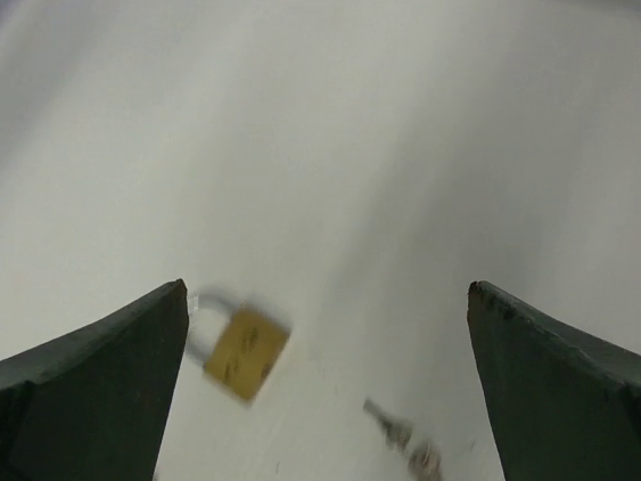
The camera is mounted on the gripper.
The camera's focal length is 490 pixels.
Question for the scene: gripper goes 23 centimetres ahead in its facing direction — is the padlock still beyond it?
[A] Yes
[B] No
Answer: [B] No
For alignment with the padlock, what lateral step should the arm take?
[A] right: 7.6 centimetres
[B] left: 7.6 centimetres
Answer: [B] left: 7.6 centimetres
